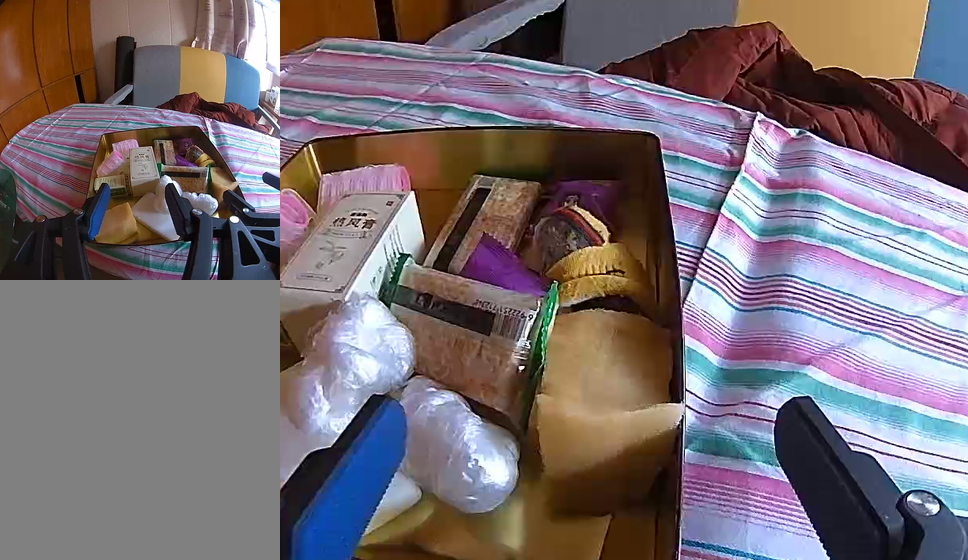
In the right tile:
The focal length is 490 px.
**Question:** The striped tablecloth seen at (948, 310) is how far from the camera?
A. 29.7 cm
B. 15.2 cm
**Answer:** A.

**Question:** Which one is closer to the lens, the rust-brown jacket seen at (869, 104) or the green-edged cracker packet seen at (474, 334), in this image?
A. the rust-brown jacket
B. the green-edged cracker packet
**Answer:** B.

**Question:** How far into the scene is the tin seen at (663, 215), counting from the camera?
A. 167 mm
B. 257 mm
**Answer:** B.

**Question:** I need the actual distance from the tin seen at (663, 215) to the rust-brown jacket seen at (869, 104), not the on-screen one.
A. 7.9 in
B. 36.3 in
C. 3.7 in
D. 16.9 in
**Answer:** D.

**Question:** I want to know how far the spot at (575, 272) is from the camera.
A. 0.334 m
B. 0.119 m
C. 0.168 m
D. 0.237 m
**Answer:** D.

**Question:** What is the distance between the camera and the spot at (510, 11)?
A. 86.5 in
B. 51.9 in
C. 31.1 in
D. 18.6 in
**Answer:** C.

